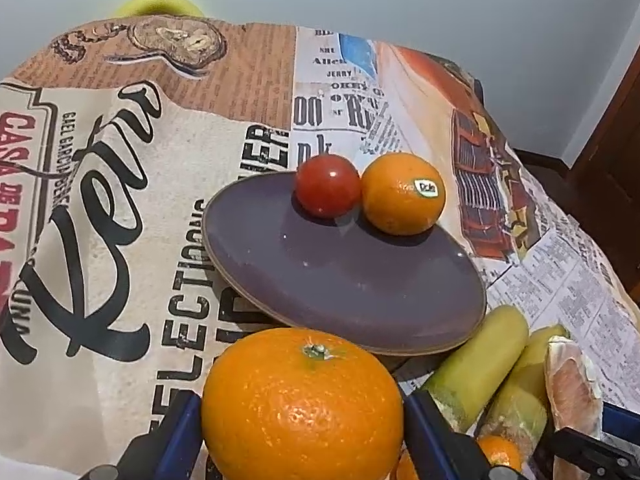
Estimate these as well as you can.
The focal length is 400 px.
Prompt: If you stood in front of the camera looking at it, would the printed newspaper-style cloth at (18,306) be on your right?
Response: yes

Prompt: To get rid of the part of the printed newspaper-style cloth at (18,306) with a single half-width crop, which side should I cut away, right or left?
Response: left

